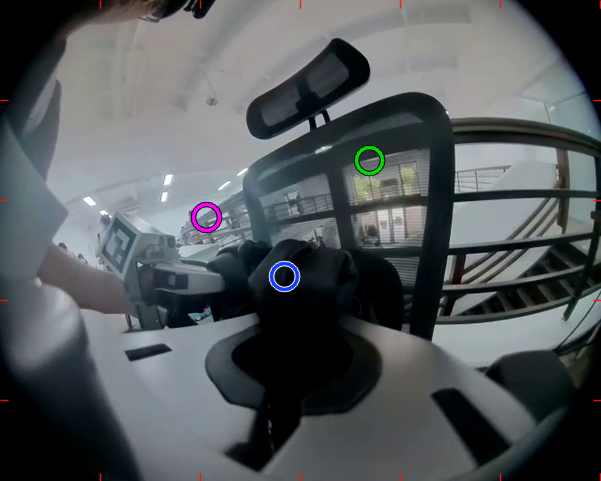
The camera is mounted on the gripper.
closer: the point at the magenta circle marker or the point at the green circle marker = point at the green circle marker
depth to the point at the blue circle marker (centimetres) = 9
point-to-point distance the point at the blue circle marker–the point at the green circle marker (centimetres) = 29
